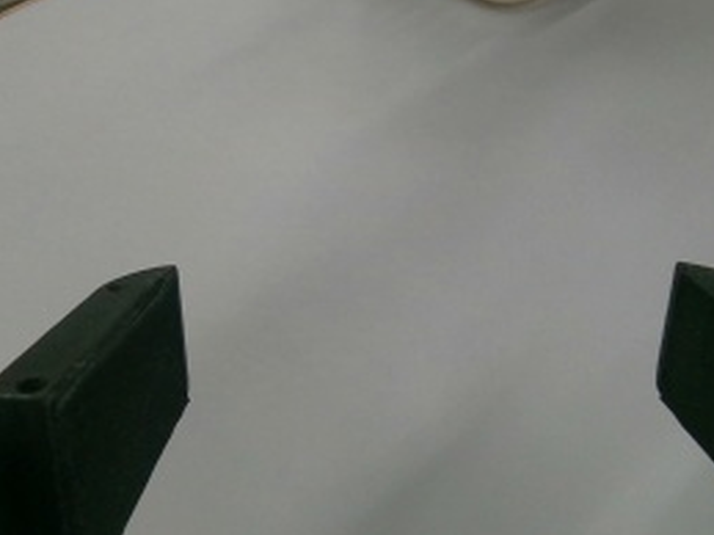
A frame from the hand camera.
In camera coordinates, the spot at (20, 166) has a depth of 10.8 in.
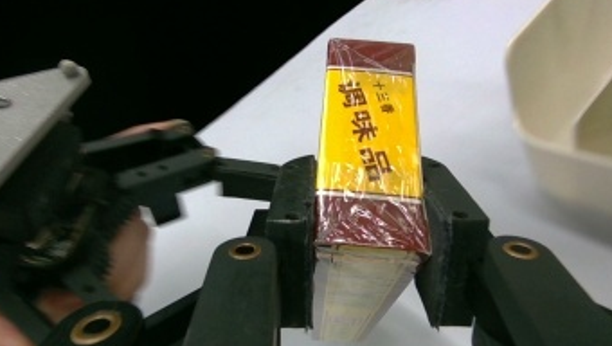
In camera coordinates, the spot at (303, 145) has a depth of 14.8 in.
